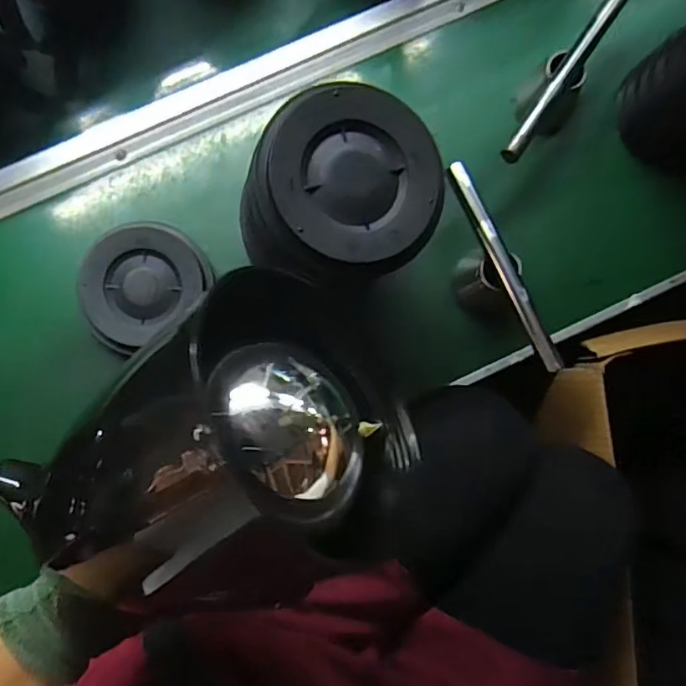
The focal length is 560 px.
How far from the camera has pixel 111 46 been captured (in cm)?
57.6

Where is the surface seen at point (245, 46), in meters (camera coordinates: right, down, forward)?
(-0.104, -0.313, 0.618)

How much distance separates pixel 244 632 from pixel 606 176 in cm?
53.0

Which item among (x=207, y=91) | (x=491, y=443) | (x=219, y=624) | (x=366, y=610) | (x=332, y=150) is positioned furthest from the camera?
(x=207, y=91)

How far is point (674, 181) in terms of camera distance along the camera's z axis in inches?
22.47

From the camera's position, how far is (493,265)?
512 millimetres

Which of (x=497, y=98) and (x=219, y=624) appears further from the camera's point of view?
(x=497, y=98)

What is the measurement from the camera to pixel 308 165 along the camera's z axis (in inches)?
14.12

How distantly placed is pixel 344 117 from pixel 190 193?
243 millimetres

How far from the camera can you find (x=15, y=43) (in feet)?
1.606

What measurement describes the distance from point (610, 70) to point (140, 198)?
49.0 cm

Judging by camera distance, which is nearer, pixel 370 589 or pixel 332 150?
pixel 332 150

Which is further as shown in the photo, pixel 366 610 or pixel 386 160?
pixel 366 610

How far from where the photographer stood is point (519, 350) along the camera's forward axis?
0.555m

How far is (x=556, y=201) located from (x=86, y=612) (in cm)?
53.2

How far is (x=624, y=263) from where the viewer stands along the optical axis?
1.937ft

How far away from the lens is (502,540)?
488 mm

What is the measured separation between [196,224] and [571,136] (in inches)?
15.03

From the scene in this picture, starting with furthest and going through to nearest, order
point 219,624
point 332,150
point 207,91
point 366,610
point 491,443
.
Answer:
point 207,91, point 491,443, point 366,610, point 219,624, point 332,150

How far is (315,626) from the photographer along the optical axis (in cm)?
42.8

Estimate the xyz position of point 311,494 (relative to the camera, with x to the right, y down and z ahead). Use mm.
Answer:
(-14, 67, 246)

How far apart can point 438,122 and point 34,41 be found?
370mm

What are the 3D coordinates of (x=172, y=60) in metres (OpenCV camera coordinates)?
(-0.178, -0.294, 0.607)
